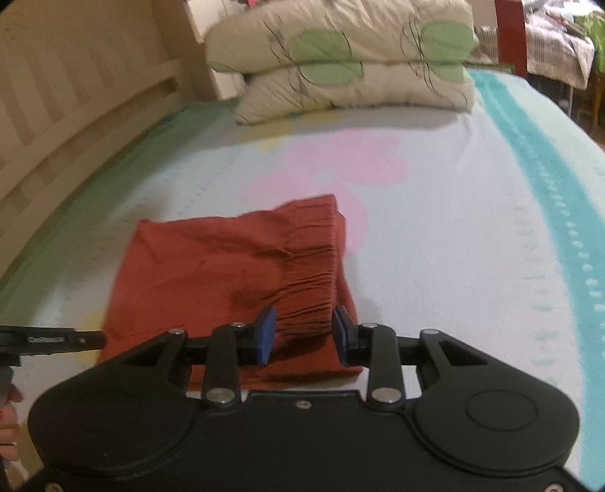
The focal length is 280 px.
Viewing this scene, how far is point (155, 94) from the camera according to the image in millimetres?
834

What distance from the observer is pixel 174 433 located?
0.043 metres

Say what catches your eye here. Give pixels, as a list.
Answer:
- gathered elastic waistband (314, 288)

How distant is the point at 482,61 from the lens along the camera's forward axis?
0.676 m

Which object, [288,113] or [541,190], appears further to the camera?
[288,113]

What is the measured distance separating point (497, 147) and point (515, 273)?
258mm

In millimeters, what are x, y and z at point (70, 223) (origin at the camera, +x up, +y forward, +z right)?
(81, 569, -636)

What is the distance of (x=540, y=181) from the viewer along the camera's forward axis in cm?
27.7

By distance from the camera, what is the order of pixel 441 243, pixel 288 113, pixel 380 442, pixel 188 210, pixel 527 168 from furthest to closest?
1. pixel 288 113
2. pixel 188 210
3. pixel 527 168
4. pixel 441 243
5. pixel 380 442

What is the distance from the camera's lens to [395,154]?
1.267 feet

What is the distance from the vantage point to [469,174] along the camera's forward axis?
31.8 cm

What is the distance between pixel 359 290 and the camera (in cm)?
24.1

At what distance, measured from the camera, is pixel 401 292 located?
229mm

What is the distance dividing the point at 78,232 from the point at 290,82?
23.08 inches

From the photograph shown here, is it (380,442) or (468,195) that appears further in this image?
(468,195)

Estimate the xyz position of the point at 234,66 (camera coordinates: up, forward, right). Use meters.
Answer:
(0.406, 0.507, -0.156)

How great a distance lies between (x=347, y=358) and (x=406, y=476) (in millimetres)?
60

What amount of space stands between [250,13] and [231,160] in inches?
13.42
